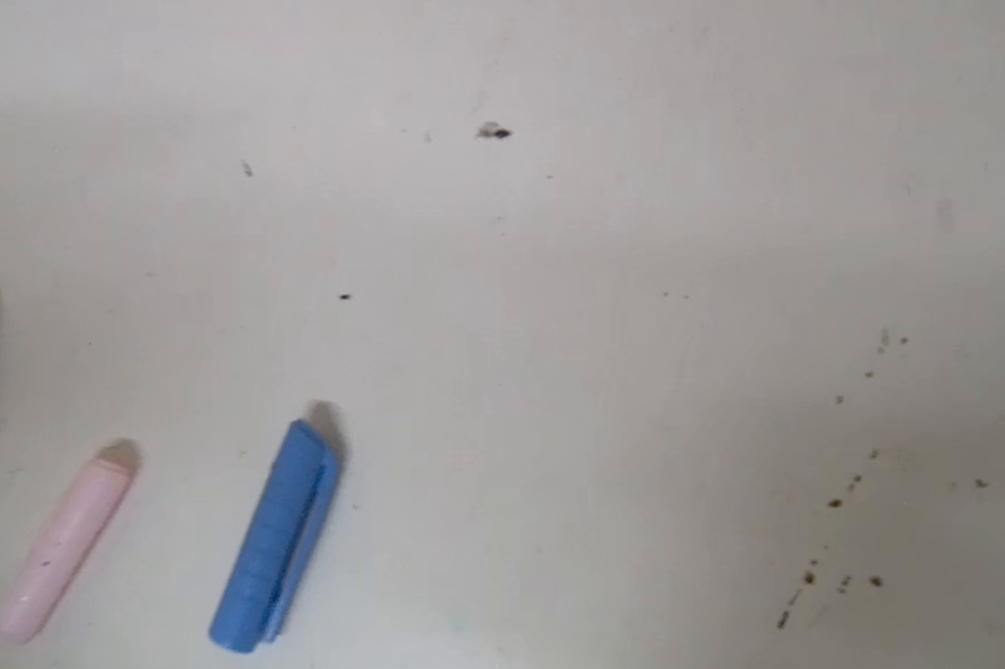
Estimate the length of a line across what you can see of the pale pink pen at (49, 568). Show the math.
True span ≈ 5.9 cm
Endpoints: (6, 640), (116, 460)
Apparent span = √((116 - 6)² + (640 - 460)²) = 211 px
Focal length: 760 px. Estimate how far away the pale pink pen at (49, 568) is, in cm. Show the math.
Depth = focal length × true span / apparent span = 760 × 5.9 / 211 = 21.3 cm
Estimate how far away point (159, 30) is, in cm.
25.7
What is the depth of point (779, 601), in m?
0.16
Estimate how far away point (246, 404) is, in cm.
21.8
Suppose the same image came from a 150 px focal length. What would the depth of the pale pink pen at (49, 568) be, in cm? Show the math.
Depth = focal length × true span / apparent span = 150 × 5.9 / 211 = 4.2 cm
